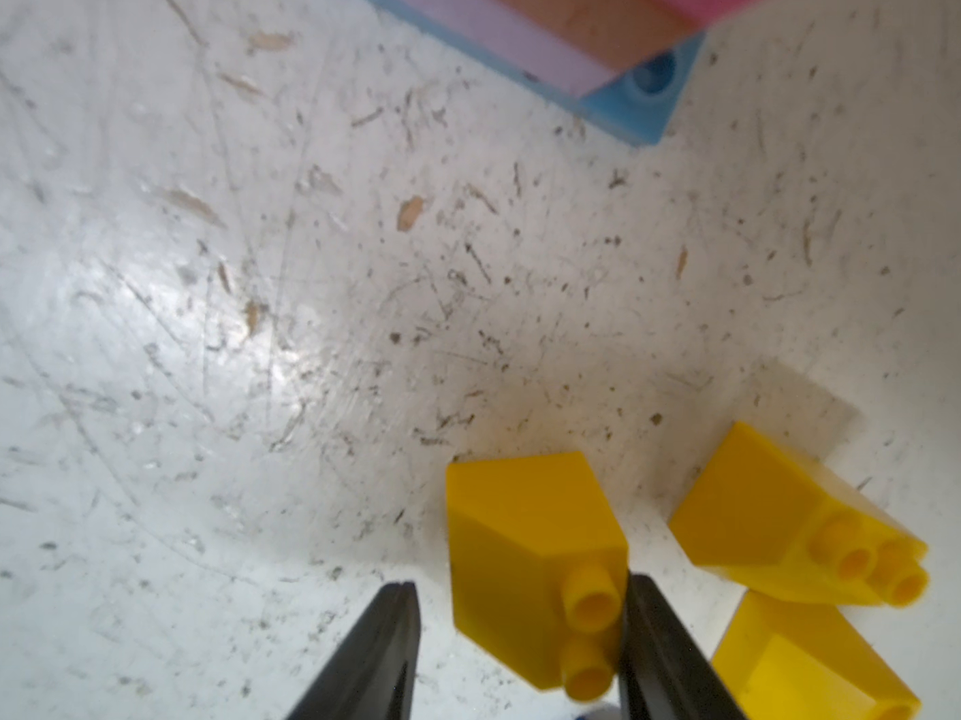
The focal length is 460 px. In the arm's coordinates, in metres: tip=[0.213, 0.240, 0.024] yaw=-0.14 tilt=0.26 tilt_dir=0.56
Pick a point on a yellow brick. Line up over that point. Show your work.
Yellow brick: pixel (523, 551)
Where the gripper would land: (510, 611)
Offset right in the image ≈ 0.000 m
Offset up in the image ≈ 0.024 m
Image right, in the arm's axes = (cos(yaw), sin(yaw)) = (cos(-0.14), sin(-0.14)) = (0.990, -0.140)
Image up, in the arm's axes = (-sin(yaw), cos(yaw)) = (0.140, 0.990)
Move = offset right × image right + offset up × image up = 0.000 × (0.990, -0.140) + 0.024 × (0.140, 0.990) = (0.003, 0.024) m
Goal = tip + move = (0.213, 0.240) + (0.003, 0.024) = (0.216, 0.264) m
Distance to move = √(0.003² + 0.024²) = 0.024 m
Already lined up (within 0.02 m)? 0.024 ≥ 0.02, so no
